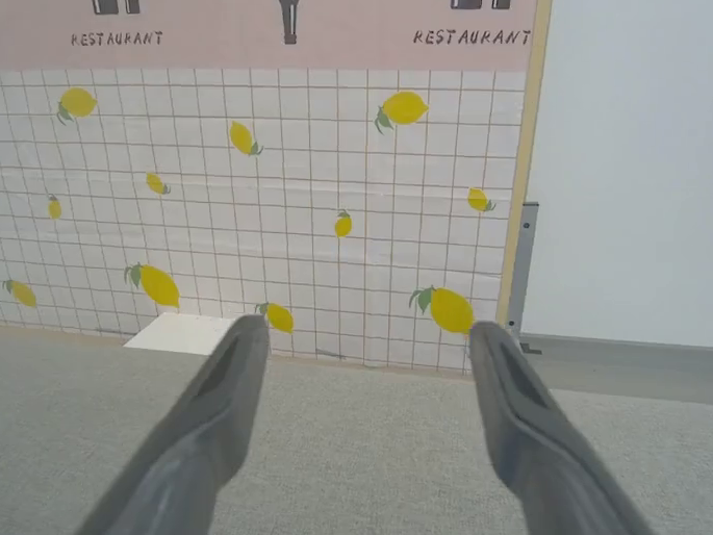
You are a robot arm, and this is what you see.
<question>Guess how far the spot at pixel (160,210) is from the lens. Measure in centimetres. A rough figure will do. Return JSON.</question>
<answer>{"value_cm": 89}</answer>
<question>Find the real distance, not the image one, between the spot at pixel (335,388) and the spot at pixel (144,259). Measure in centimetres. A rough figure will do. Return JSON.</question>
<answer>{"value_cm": 66}</answer>
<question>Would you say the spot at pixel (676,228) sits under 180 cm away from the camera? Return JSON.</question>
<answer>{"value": true}</answer>
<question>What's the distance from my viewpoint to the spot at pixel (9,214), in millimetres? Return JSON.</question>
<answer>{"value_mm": 956}</answer>
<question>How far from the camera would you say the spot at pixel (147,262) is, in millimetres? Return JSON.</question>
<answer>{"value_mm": 938}</answer>
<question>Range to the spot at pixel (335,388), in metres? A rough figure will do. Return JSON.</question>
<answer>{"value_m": 0.41}</answer>
